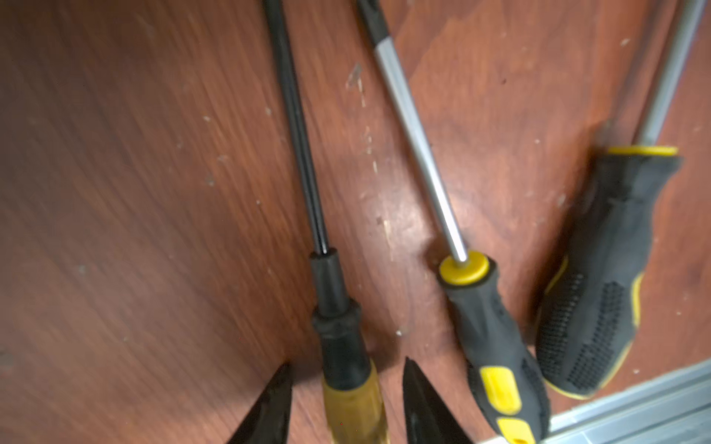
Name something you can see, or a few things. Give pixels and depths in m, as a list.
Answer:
- amber-handled screwdriver [352, 407]: 0.081 m

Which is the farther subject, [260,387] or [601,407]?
[601,407]

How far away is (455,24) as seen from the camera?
6.3cm

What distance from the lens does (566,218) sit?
0.089 meters

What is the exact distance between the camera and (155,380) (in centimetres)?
8.7

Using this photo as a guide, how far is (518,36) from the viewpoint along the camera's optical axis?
6.6 cm

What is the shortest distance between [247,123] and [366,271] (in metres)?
0.054

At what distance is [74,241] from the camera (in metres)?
0.068

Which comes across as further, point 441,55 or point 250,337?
point 250,337

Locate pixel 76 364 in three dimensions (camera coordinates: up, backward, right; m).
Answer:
(-0.042, -0.080, -0.089)

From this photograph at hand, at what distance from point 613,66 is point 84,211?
15.3 cm

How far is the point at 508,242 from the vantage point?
8.9cm

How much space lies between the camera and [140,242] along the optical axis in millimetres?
70

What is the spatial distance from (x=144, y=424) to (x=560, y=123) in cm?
17.4

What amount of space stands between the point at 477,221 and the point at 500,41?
48mm

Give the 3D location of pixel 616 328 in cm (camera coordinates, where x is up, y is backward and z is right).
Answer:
(-3.1, -7.9, 8.4)

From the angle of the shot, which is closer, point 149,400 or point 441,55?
point 441,55

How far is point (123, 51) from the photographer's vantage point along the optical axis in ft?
0.182
